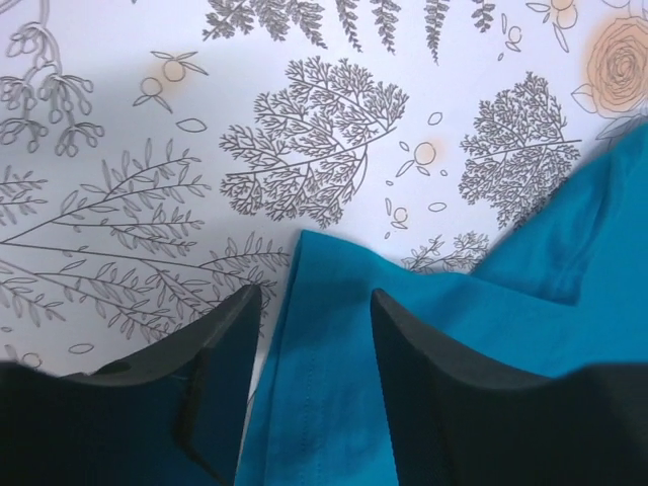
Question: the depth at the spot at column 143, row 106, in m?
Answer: 0.128

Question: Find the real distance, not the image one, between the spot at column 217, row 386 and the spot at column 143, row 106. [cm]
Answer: 9.3

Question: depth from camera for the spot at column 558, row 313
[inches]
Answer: 7.5

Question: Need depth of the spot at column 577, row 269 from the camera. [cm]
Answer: 18.3

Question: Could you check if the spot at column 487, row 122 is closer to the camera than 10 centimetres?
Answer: nope

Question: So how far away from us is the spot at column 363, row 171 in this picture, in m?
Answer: 0.152

